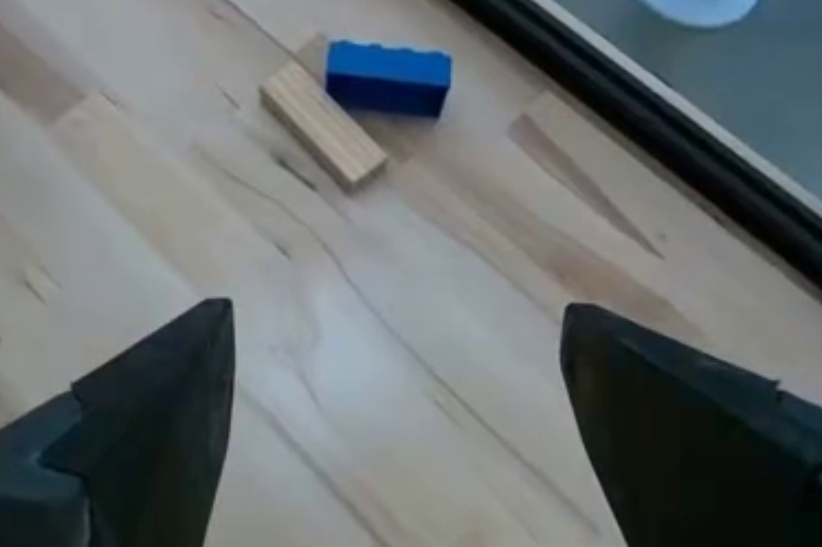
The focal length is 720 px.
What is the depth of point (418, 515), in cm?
31.0
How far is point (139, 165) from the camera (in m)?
0.371
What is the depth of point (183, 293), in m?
0.345
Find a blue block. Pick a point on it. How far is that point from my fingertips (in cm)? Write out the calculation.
Where the fingertips would meet: pixel (405, 331), depth ≈ 10.9 cm
Blue block: pixel (383, 80), depth ≈ 36.4 cm
Forward = object depth - fingertip depth = 36.4 - 10.9 = 25.5 cm
Right of the fingertips ≈ 1.3 cm
Down from the fingertips ≈ -8.5 cm
Straight-line distance = √(forward² + right² + down²) = √(25.5² + 1.3² + (-8.5)²) = 26.9 cm
